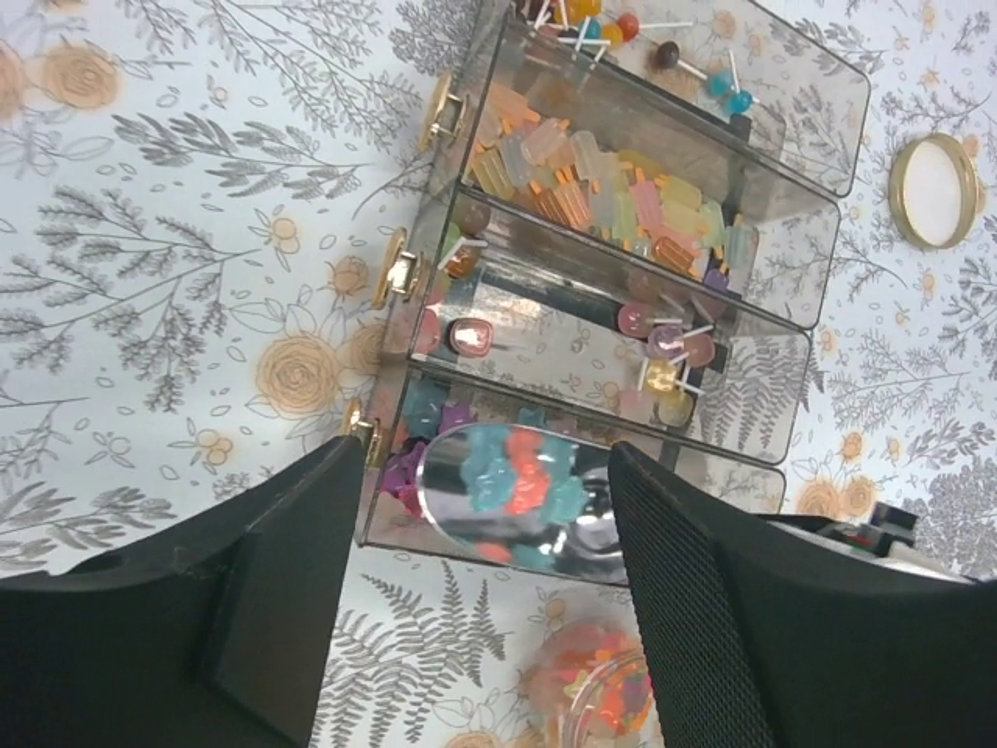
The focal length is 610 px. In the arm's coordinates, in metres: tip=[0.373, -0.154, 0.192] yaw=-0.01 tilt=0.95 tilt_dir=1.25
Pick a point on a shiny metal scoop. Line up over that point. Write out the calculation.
Shiny metal scoop: at (580, 549)
Going straight down, the gripper lands at: (363, 421)
Offset right in the picture ≈ 0.081 m
Offset up in the picture ≈ -0.052 m
Picture right, in the arm's axes = (cos(yaw), sin(yaw)) = (cos(-0.01), sin(-0.01)) = (1.000, -0.010)
Picture up, in the arm's axes = (-sin(yaw), cos(yaw)) = (0.010, 1.000)
Move = offset right × picture right + offset up × picture up = 0.081 × (1.000, -0.010) + (-0.052) × (0.010, 1.000) = (0.080, -0.053) m
New position = tip + move = (0.373, -0.154) + (0.080, -0.053) = (0.453, -0.207) m
Distance to move = √(0.080² + (-0.053)²) = 0.096 m
Lined up before the move (within 0.02 m)? 0.096 ≥ 0.02, so no
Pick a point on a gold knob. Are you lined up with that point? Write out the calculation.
Gold knob: at (441, 97)
Going straight down, the gripper lands at: (363, 421)
Offset right in the picture ≈ 0.033 m
Offset up in the picture ≈ 0.148 m
Picture right, in the arm's axes = (cos(yaw), sin(yaw)) = (cos(-0.01), sin(-0.01)) = (1.000, -0.010)
Picture up, in the arm's axes = (-sin(yaw), cos(yaw)) = (0.010, 1.000)
Move = offset right × picture right + offset up × picture up = 0.033 × (1.000, -0.010) + 0.148 × (0.010, 1.000) = (0.034, 0.148) m
New position = tip + move = (0.373, -0.154) + (0.034, 0.148) = (0.407, -0.006) m
Distance to move = √(0.034² + 0.148²) = 0.152 m
Lined up (within 0.02 m)? 0.152 ≥ 0.02, so no
